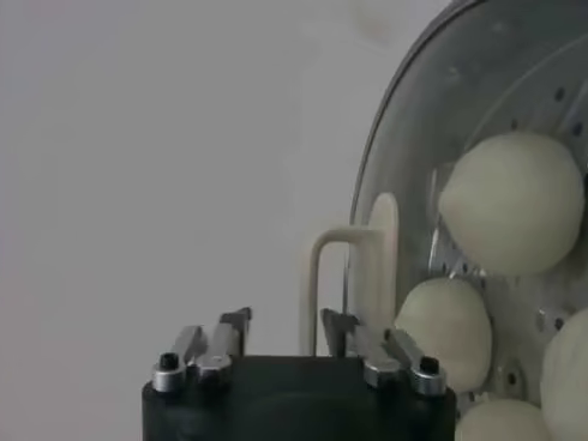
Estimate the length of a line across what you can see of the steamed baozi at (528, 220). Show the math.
Real span ≈ 7.6 cm
Endpoints: (475, 146), (558, 262)
Span in the image = √((558 - 475)² + (262 - 146)²) = 143 px
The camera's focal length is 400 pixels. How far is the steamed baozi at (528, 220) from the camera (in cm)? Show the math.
Distance from the camera = focal length · real span / span in the image = 400 · 7.6 / 143 = 21.3 cm
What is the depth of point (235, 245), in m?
0.527
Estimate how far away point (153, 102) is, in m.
0.511
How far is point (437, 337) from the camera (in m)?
0.274
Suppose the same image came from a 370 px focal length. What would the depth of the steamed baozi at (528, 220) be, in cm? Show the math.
Distance from the camera = focal length · real span / span in the image = 370 · 7.6 / 143 = 19.7 cm
